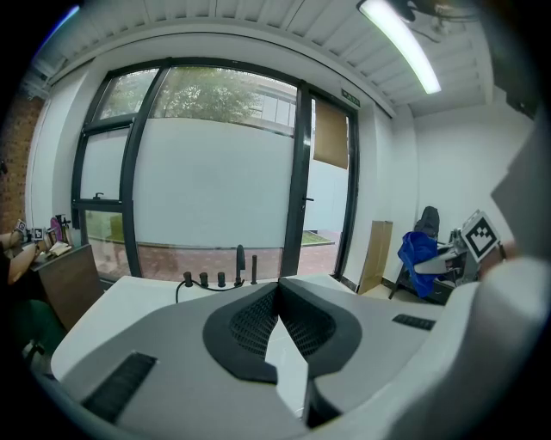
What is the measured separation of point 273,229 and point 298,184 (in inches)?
19.43

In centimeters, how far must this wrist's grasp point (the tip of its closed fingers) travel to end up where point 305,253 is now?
142.7

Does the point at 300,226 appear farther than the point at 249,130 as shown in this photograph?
Yes

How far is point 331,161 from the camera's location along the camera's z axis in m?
1.325

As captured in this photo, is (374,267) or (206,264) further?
(374,267)

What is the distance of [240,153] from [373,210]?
1.510 meters

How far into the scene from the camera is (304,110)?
3.602 ft

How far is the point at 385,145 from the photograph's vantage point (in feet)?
4.125

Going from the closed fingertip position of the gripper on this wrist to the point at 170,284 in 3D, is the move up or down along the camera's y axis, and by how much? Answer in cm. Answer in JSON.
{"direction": "down", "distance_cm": 29.4}

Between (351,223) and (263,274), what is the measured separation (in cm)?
121.9

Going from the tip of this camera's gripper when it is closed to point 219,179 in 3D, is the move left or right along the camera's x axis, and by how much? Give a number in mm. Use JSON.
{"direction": "left", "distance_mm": 452}

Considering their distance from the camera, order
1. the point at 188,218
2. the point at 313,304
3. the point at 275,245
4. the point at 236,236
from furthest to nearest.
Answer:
the point at 275,245, the point at 236,236, the point at 188,218, the point at 313,304

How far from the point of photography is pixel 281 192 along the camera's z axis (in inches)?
46.52

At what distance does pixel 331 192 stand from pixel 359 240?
685mm

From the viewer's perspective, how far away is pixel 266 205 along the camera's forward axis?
114.8 centimetres

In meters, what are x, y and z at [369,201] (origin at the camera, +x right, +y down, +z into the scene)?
(1.099, -0.221, 1.334)

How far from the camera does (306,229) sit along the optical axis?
1.336 metres

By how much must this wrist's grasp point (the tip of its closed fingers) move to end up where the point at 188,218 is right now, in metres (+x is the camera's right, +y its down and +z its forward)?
(-0.701, -0.066, 0.805)

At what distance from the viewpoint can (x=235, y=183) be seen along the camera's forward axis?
1.013m

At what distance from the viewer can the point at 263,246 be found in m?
1.201

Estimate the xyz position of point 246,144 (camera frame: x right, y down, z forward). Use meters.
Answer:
(-0.246, -0.632, 0.986)

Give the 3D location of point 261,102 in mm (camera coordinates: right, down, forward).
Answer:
(-136, -1081, 951)

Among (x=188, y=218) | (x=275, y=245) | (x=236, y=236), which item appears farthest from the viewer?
(x=275, y=245)

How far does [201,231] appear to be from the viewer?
97.3 cm

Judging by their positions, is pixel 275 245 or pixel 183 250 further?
pixel 275 245

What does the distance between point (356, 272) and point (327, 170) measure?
1.298 meters

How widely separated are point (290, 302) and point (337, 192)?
1.547 metres
